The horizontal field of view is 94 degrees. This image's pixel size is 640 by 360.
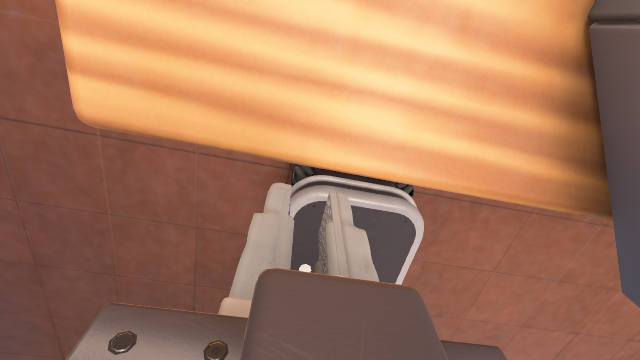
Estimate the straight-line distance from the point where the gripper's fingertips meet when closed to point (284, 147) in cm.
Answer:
5.3

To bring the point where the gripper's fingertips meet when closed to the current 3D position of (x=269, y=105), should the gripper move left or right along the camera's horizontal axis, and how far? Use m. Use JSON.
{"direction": "left", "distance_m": 0.023}

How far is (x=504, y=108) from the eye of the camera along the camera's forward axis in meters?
0.184

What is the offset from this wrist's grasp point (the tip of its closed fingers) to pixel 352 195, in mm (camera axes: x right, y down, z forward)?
(92, 24, 616)

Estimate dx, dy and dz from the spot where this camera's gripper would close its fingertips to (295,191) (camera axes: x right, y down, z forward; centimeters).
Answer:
(-6.2, 1.7, 68.6)

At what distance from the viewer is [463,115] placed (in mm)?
186

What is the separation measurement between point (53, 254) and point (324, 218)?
144.4 cm

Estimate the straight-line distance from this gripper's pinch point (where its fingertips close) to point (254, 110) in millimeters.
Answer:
71

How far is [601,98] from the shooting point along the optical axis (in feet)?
0.574

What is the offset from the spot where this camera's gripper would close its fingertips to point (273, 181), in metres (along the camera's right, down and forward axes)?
(-0.151, -0.011, 0.858)

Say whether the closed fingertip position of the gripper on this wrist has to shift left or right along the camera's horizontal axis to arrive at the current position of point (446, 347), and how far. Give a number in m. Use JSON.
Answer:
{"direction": "right", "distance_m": 0.038}

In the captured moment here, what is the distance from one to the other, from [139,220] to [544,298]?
170.4cm

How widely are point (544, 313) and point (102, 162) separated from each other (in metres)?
1.900

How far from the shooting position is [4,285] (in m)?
1.203

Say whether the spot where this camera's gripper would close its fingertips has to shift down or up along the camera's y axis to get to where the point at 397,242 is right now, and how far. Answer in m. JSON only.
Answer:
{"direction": "down", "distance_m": 0.159}

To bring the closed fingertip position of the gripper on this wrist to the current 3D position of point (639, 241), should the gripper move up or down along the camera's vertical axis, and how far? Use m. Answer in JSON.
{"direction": "down", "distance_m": 0.026}

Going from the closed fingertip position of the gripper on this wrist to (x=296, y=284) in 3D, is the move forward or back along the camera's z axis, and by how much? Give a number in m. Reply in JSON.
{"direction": "back", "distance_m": 0.106}

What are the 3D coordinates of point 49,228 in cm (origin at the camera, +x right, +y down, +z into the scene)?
(-98.0, 17.6, 108.1)

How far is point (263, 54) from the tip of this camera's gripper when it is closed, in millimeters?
90

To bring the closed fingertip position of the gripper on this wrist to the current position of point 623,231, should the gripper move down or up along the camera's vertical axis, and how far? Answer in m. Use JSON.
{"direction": "down", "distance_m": 0.021}
